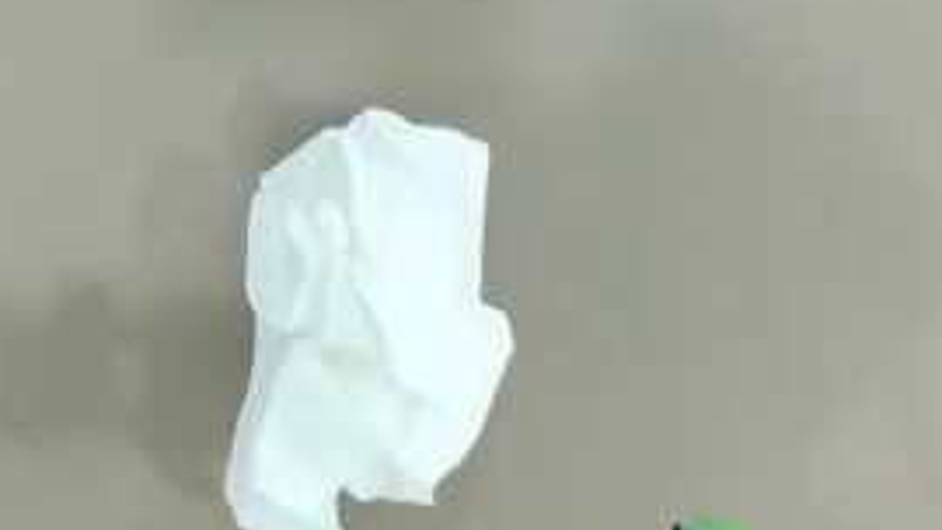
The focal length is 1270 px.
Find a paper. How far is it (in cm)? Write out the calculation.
Pixel: (378, 353)
Endpoints: (362, 497), (394, 115)
Span in pixels = sqrt((394 - 362)^2 + (497 - 115)^2) = 383 px
Actual span ≈ 6.1 cm
Distance = focal length * actual span / span in pixels = 1270 * 6.1 / 383 = 20.2 cm
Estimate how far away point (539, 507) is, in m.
0.222
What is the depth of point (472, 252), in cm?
20.8
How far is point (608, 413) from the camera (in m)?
0.219
